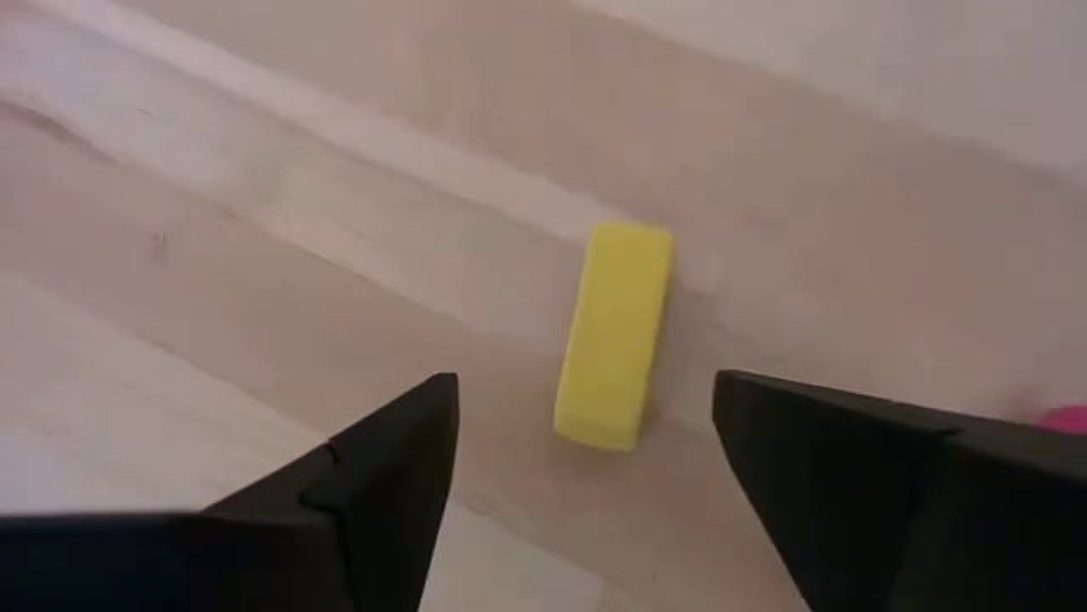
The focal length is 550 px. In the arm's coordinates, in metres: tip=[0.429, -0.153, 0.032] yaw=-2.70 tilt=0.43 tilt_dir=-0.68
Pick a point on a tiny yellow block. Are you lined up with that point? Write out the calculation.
Tiny yellow block: pixel (613, 334)
Going straight down, the gripper lands at: (607, 378)
Gap right in the image ≈ 0.002 m
Gap up in the image ≈ 0.011 m
Image right, in the arm's axes = (cos(yaw), sin(yaw)) = (cos(-2.70), sin(-2.70)) = (-0.904, -0.427)
Image up, in the arm's axes = (-sin(yaw), cos(yaw)) = (0.427, -0.904)
Move = gap right · image right + gap up · image up = 0.002 · (-0.904, -0.427) + 0.011 · (0.427, -0.904) = (0.003, -0.011) m
Target = tip + move = (0.429, -0.153) + (0.003, -0.011) = (0.432, -0.164) m
Distance to move = √(0.003² + (-0.011)²) = 0.011 m
Lined up (within 0.02 m)? 0.011 < 0.02, so yes
